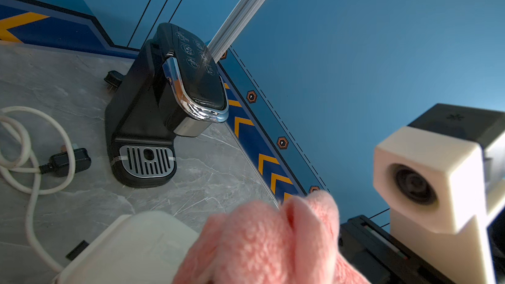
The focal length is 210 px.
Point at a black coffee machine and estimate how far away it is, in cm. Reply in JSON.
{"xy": [168, 102], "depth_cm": 33.3}
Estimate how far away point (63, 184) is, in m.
0.321
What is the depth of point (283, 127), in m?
0.734
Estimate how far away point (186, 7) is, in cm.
58.2
